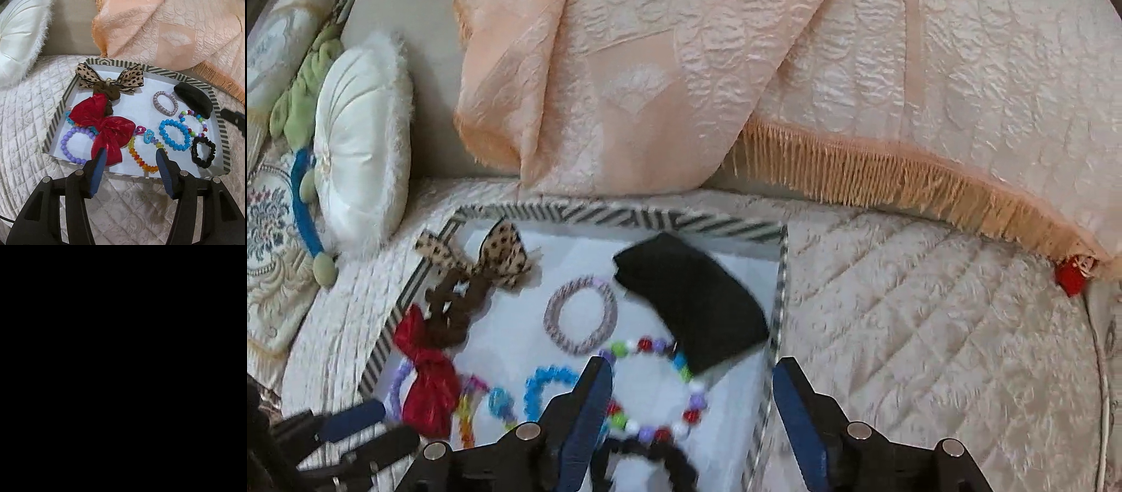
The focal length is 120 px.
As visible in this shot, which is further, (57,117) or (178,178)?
(57,117)

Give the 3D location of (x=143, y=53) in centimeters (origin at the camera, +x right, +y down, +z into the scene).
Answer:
(5.5, -18.6, 27.2)

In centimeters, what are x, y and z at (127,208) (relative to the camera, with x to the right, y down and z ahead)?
(0.5, 13.1, 14.2)

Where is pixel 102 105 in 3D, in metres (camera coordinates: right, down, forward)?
(-0.029, -0.025, 0.165)

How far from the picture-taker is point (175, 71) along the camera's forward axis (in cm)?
30.2

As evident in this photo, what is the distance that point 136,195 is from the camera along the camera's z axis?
0.503 ft

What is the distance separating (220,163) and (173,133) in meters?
0.129

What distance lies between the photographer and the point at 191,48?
209 millimetres

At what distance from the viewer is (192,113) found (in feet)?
0.726

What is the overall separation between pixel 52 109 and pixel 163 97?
245 mm

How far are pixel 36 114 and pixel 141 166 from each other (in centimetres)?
24.1

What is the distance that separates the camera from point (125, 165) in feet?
0.568

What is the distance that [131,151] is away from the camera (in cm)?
18.0

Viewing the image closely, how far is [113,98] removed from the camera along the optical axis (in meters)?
0.208

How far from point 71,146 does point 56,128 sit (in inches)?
1.58

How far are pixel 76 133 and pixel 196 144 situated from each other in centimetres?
21.6

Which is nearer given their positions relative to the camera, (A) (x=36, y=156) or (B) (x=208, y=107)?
(A) (x=36, y=156)

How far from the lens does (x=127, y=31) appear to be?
0.740 feet

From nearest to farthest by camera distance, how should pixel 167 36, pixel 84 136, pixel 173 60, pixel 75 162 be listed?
pixel 75 162 → pixel 84 136 → pixel 167 36 → pixel 173 60

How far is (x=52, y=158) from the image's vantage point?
170 millimetres

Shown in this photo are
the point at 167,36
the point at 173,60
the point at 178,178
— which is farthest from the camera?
the point at 173,60

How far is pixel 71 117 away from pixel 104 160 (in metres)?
0.099

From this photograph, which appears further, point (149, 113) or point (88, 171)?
point (149, 113)
